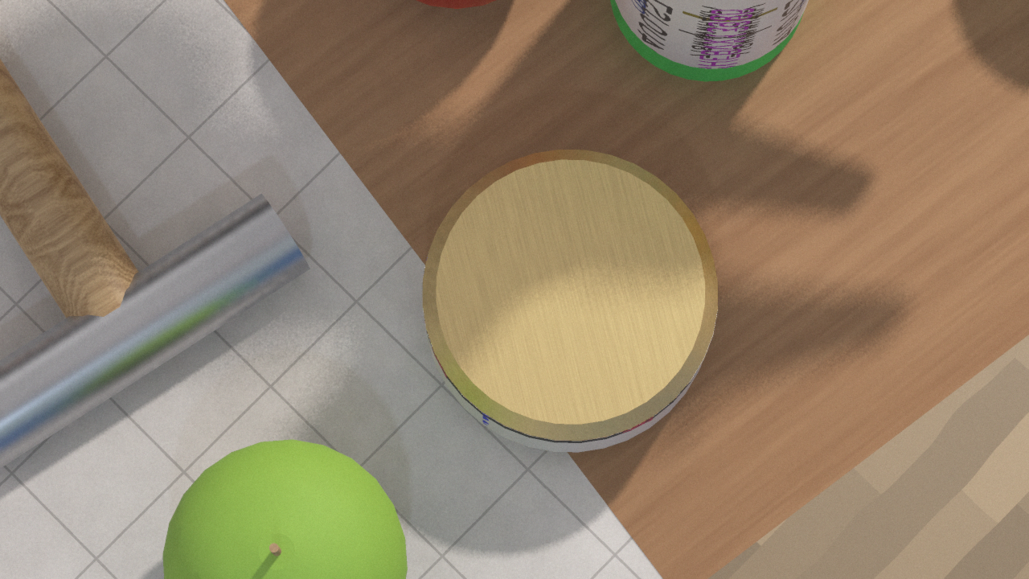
Of the two, the spot at pixel column 879, row 461 and the can seen at column 569, row 300, the one nearest the camera is the can seen at column 569, row 300.
The range from the camera to the spot at pixel column 467, row 255 is 0.807 m.
The distance of the can seen at column 569, row 300 from the spot at pixel column 467, row 255 is about 0.032 m.
The camera depth at the spot at pixel column 323, row 244 is 0.843 m.
The distance between the lens and the spot at pixel column 101, row 273 is 0.816 m.
The distance separating the spot at pixel column 101, row 273 and the spot at pixel column 879, row 461 is roughly 0.722 m.
Seen from the camera, the spot at pixel column 507, row 301 lies at a depth of 0.804 m.
Looking through the camera, the spot at pixel column 66, row 413 is about 0.814 m away.
